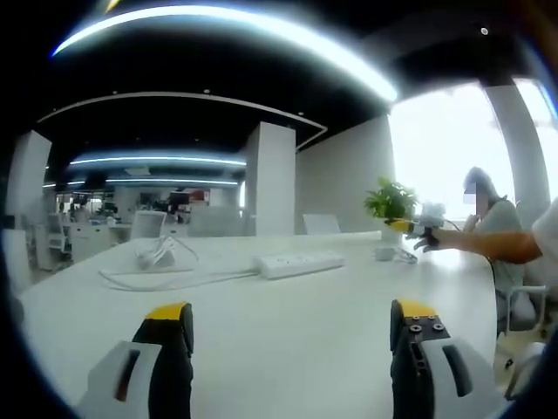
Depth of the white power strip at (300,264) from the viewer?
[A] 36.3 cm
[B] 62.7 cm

A

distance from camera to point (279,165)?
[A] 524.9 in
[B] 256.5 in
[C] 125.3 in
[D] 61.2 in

C

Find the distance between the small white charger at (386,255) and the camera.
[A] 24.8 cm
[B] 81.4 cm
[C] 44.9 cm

C

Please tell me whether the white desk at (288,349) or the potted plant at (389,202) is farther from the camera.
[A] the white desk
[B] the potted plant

B

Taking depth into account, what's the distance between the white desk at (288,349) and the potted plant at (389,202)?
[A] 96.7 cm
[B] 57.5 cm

A

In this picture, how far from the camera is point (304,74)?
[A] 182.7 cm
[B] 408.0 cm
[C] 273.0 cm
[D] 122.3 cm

A

